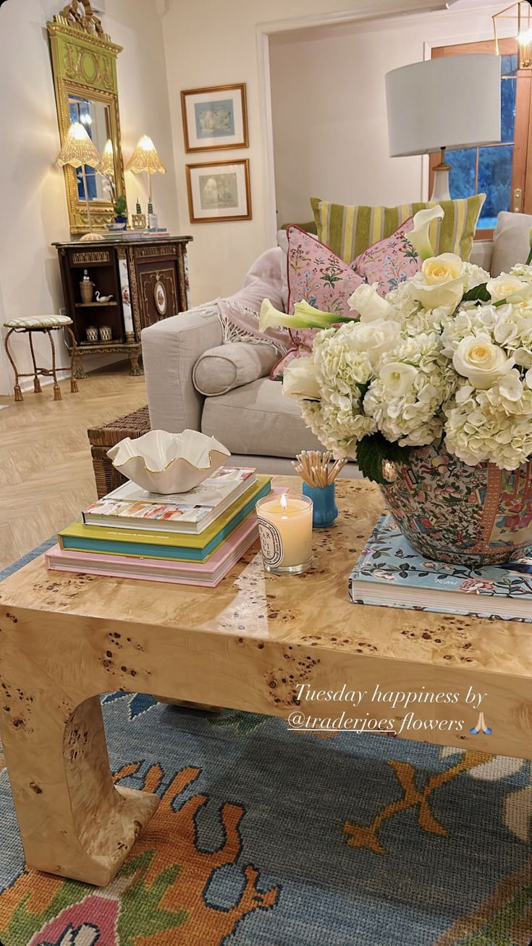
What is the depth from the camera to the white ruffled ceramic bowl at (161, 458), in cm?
114.4
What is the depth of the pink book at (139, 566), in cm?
102.4
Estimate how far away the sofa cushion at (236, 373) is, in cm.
220.1
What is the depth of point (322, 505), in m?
1.17
